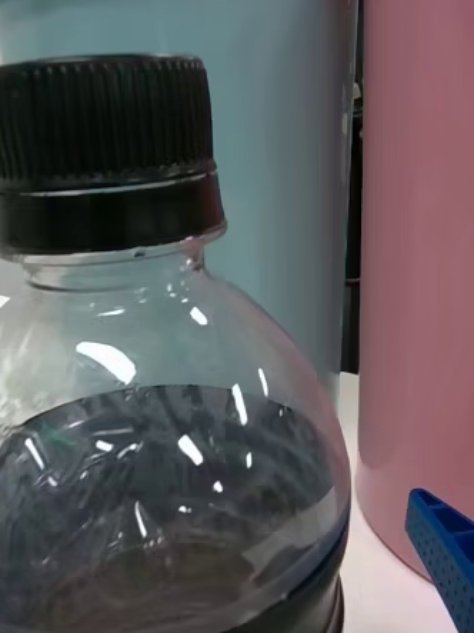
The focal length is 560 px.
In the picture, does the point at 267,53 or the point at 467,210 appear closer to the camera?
the point at 467,210

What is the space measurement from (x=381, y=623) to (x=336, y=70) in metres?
0.21

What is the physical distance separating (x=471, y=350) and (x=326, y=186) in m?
0.09

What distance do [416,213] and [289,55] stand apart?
0.07 meters

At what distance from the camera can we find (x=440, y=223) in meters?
0.17

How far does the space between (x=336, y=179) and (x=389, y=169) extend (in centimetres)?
5.0

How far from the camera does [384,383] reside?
8.49 inches

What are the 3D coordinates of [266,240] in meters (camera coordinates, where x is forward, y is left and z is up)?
(0.223, -0.011, 0.029)

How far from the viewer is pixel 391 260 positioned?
19.8 cm

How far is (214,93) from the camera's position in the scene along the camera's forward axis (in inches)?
7.82

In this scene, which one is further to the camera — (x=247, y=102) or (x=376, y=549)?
(x=376, y=549)

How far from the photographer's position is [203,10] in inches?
7.36

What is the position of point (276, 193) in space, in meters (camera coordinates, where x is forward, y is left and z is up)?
(0.219, -0.015, 0.047)

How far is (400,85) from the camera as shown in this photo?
17.8 cm

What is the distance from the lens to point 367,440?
0.24 metres

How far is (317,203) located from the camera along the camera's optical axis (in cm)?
23.2

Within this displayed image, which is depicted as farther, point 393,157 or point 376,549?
point 376,549

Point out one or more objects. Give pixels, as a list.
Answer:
- bottle (139, 492)
